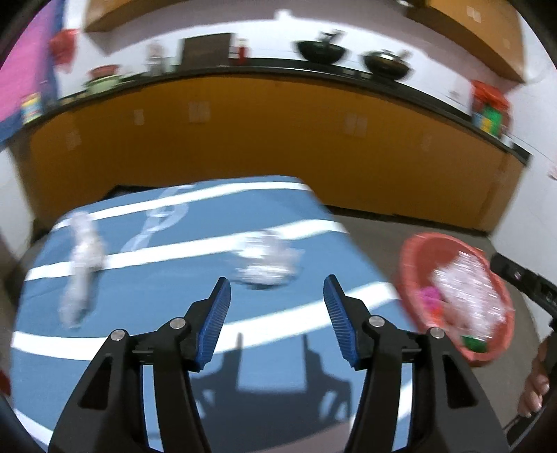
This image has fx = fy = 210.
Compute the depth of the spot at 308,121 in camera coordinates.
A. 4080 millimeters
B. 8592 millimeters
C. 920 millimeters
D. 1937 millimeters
C
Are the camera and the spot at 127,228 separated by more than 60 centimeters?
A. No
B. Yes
A
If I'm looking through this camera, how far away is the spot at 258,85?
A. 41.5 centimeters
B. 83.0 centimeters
B
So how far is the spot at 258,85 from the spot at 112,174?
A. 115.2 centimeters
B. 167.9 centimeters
A
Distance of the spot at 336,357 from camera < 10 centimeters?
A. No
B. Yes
A
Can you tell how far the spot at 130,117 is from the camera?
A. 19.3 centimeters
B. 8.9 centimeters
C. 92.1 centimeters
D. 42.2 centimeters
C
